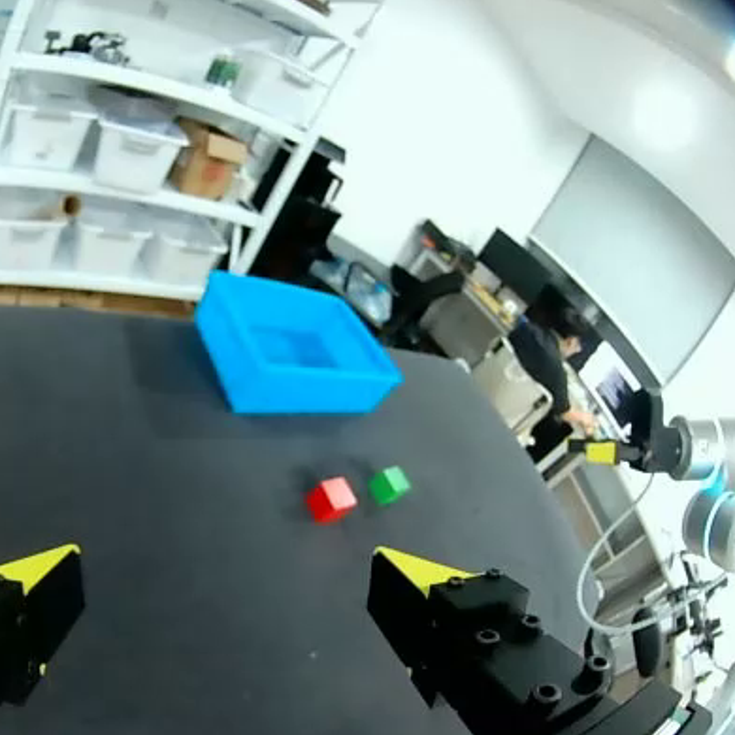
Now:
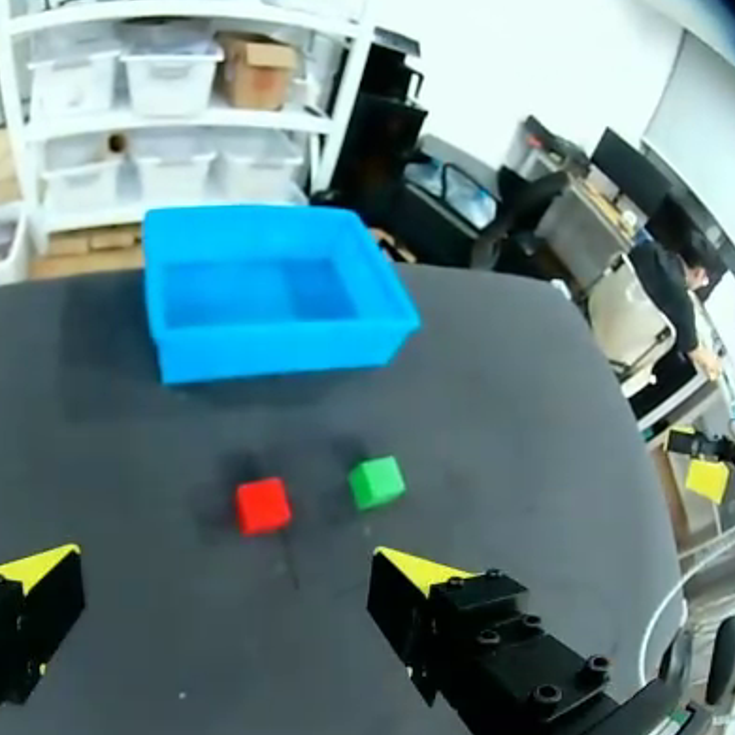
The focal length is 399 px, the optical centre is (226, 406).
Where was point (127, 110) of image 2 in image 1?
[85, 174]
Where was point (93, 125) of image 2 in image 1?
[50, 182]
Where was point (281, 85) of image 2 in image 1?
[227, 178]
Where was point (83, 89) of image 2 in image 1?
[53, 144]
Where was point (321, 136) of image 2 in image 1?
[245, 229]
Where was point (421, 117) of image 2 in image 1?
[334, 219]
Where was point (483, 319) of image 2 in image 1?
[415, 385]
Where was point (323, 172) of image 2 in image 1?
[242, 262]
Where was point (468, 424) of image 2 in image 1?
[422, 454]
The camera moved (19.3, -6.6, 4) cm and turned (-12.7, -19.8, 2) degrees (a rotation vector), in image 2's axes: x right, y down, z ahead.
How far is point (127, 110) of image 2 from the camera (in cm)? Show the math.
Same point in image 1: (85, 174)
Lens distortion: too large to triangulate
Estimated depth ≈ 99.3 cm
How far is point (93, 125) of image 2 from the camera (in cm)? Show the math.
Same point in image 1: (50, 182)
Lens distortion: too large to triangulate
Estimated depth ≈ 98.4 cm
